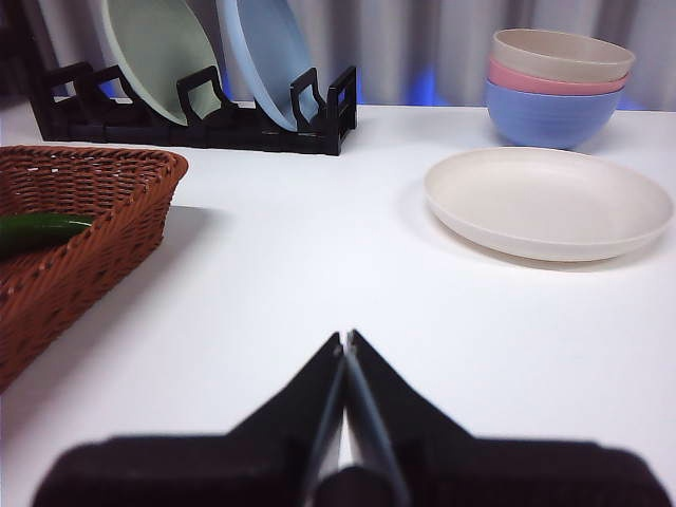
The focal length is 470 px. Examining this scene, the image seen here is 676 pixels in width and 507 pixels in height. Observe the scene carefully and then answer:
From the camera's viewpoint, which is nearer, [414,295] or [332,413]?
[332,413]

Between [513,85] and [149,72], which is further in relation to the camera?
[149,72]

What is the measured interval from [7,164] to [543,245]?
1.452ft

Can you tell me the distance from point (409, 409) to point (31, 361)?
278 mm

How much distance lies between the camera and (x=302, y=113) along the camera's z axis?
602 millimetres

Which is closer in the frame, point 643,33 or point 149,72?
point 149,72

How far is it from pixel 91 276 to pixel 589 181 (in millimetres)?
433

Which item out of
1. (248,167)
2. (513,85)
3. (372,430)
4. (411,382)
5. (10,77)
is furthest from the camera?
(10,77)

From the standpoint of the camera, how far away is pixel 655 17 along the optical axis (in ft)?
2.11

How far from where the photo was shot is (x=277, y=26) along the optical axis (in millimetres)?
617

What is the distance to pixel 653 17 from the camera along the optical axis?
64.4 cm

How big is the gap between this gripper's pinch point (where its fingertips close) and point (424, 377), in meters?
0.16

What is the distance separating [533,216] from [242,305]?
264 millimetres

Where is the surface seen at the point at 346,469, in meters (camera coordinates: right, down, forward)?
(0.000, 0.051, 0.113)

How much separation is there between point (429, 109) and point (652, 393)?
57.1cm

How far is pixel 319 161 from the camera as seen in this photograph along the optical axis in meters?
0.56

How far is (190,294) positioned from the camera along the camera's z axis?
340 mm

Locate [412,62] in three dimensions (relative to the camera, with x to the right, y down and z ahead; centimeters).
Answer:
(10.1, -29.1, 73.3)

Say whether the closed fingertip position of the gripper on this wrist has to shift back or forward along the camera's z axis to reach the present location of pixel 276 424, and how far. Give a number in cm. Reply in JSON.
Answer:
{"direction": "back", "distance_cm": 4.1}

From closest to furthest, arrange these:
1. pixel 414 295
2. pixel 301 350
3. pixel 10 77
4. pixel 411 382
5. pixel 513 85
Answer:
1. pixel 411 382
2. pixel 301 350
3. pixel 414 295
4. pixel 513 85
5. pixel 10 77

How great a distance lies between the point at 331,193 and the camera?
1.584 ft

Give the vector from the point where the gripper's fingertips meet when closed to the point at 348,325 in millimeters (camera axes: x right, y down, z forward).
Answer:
(0, 18, 184)

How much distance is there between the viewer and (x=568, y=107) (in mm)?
494

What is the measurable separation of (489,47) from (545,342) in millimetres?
552

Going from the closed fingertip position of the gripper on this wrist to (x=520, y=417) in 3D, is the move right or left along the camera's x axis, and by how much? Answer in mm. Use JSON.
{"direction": "right", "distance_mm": 88}

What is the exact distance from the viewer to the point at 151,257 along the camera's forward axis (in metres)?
0.38

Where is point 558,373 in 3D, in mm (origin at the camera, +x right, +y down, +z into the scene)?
(119, 68, 269)
